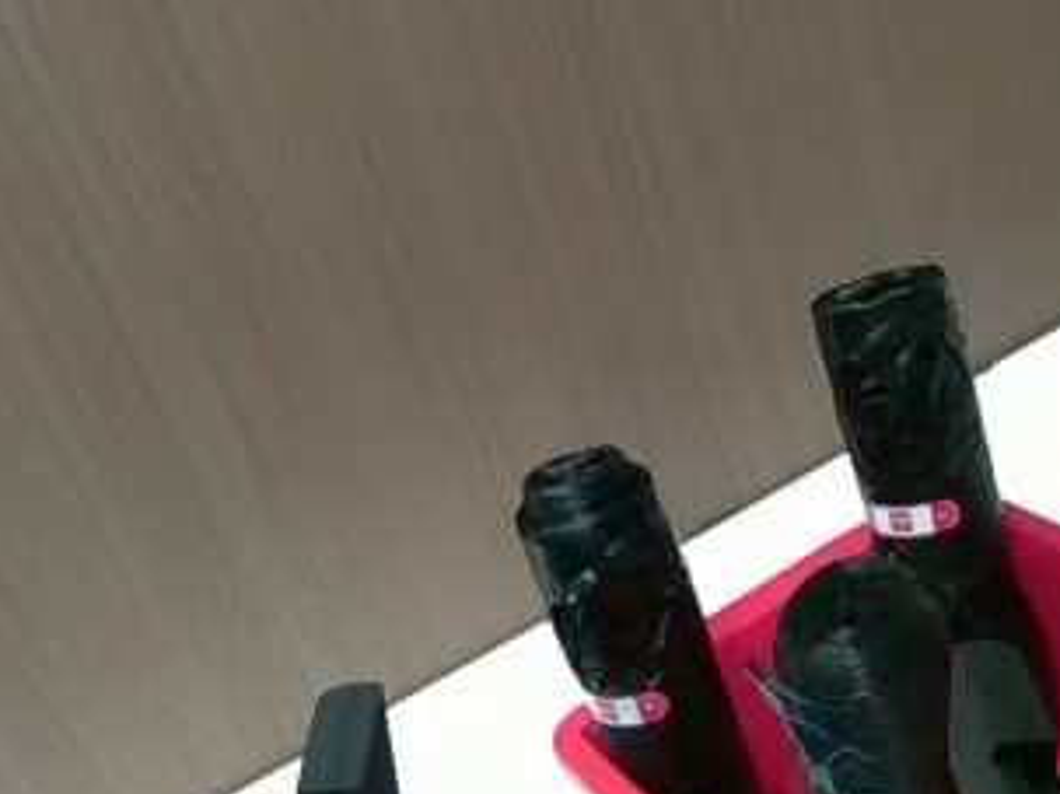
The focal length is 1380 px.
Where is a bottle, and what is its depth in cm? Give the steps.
Pixel: (589, 519)
Edges: (593, 705), (715, 659)
Size in the image = sqrt((715 - 593)^2 + (705 - 659)^2) = 130 px
True size ≈ 3.8 cm
Distance = focal length * true size / size in the image = 1380 * 3.8 / 130 = 40.3 cm
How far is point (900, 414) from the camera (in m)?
0.431
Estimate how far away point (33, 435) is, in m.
0.513
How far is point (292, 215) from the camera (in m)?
0.541
